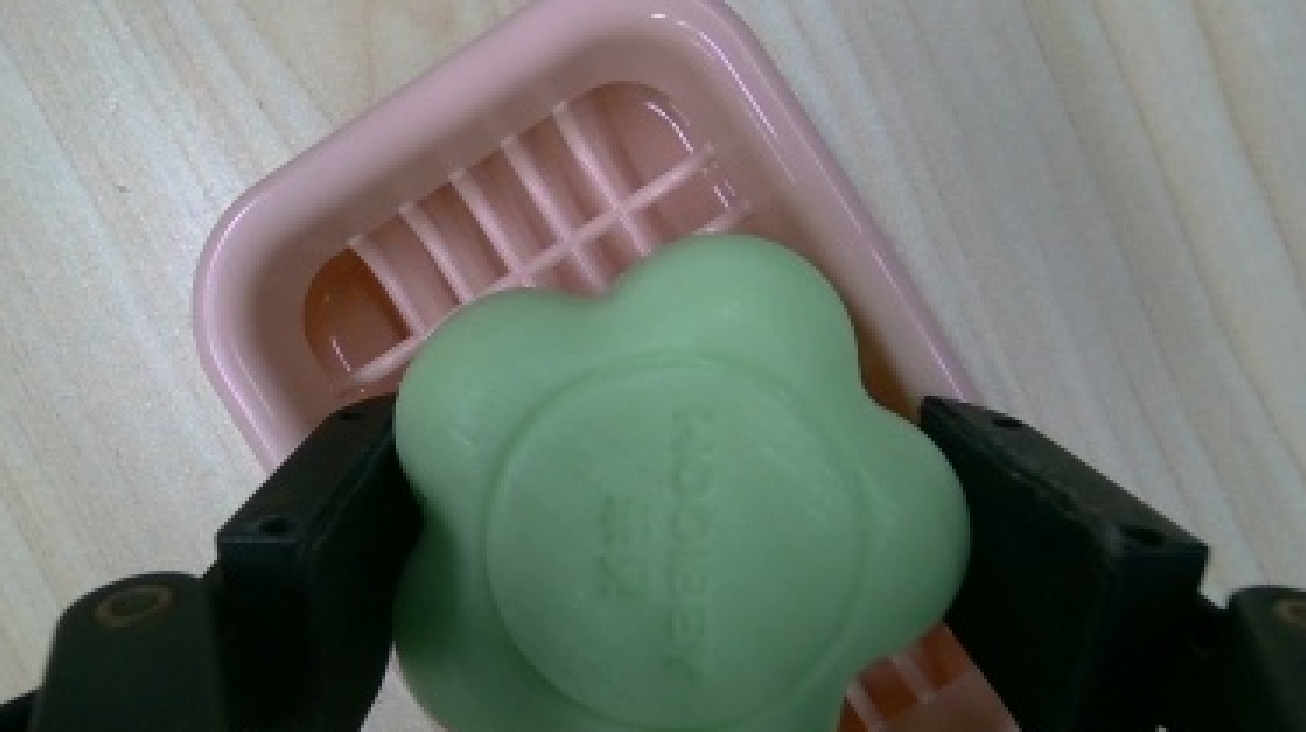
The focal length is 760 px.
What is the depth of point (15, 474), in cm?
13.6
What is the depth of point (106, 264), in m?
0.13
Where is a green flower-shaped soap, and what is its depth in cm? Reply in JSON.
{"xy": [691, 548], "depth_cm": 6.7}
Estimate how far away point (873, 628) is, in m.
0.07
